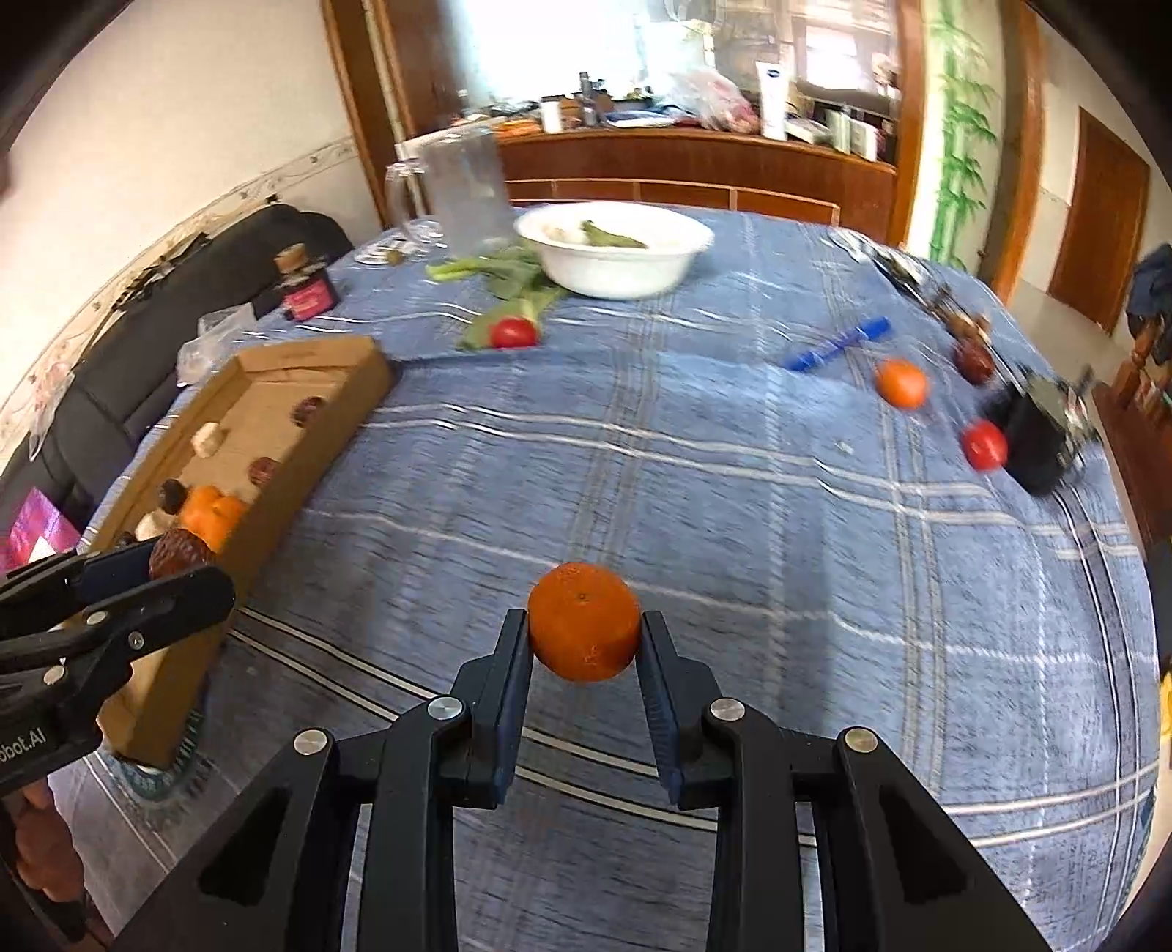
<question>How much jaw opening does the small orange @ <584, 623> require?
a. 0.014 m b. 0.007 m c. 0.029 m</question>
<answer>c.</answer>
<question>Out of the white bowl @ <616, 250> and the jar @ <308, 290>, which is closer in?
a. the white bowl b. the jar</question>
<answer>a.</answer>
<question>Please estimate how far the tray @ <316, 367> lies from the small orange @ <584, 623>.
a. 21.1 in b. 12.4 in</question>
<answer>b.</answer>
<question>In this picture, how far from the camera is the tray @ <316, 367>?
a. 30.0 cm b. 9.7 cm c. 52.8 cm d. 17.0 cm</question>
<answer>a.</answer>
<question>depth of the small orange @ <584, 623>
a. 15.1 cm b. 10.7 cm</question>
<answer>b.</answer>
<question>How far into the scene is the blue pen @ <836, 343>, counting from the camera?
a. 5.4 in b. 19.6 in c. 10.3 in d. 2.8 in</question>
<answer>c.</answer>
